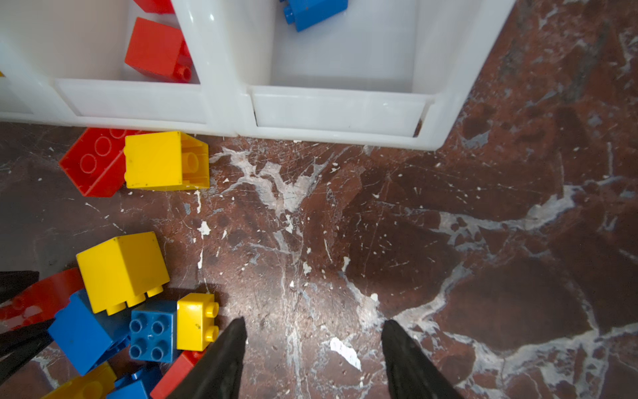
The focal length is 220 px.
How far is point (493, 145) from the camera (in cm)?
15.0
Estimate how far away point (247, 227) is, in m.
0.168
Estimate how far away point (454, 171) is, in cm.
15.2
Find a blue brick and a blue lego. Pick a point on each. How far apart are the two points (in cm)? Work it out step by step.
Blue brick: pixel (145, 377), depth ≈ 16.2 cm
Blue lego: pixel (89, 335), depth ≈ 14.6 cm
Difference in the image plane ≈ 4.4 cm
Depth difference = 16.2 − 14.6 = 1.6 cm
Total distance = √(difference in the image plane² + depth difference²) = √(4.4² + 1.6²) = 4.7 cm
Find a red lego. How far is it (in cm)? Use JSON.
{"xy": [158, 56], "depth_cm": 15.6}
